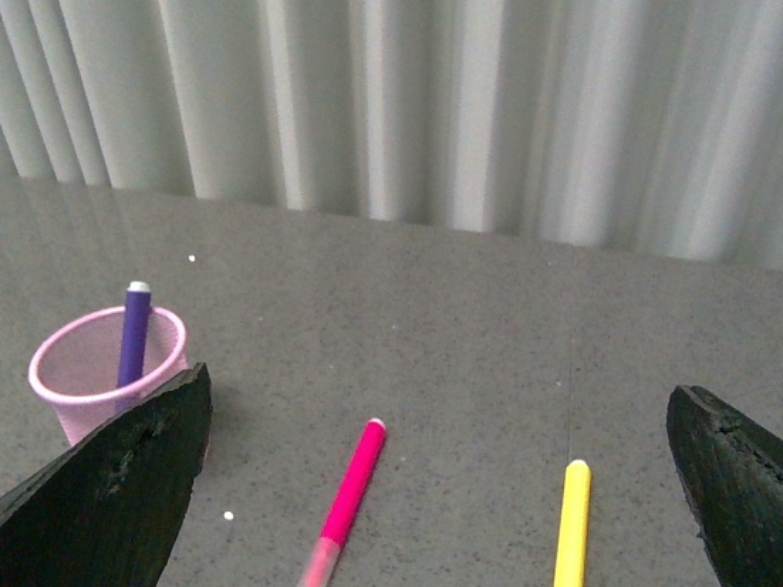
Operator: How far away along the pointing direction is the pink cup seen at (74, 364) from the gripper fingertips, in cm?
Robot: 21.0 cm
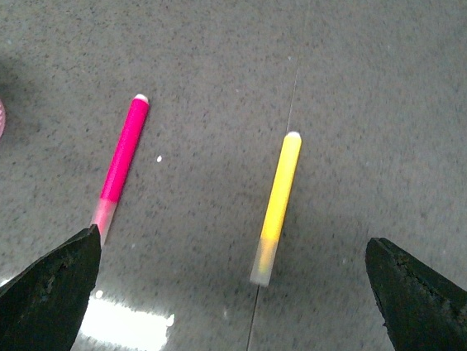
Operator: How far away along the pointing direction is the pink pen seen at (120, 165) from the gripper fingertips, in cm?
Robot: 15.7 cm
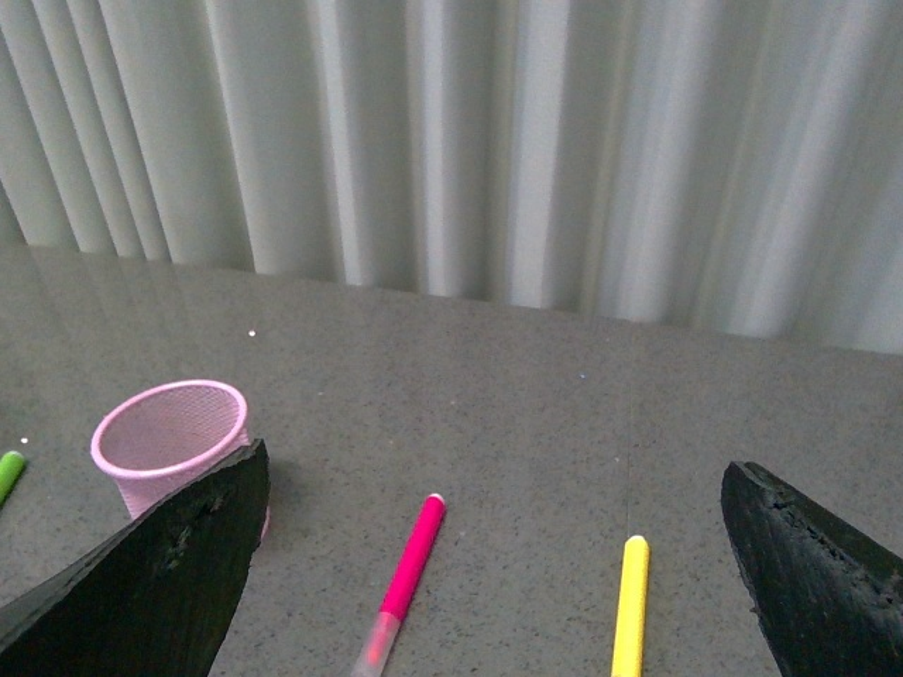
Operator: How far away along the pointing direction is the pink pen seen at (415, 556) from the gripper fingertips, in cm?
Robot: 16.9 cm
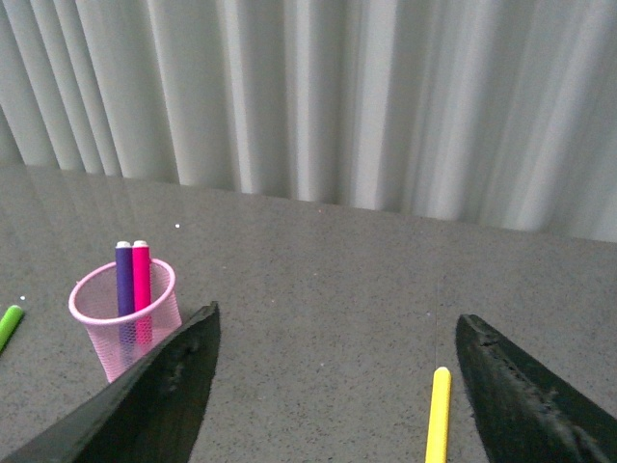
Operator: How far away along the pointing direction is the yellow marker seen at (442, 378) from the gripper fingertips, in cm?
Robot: 16.8 cm
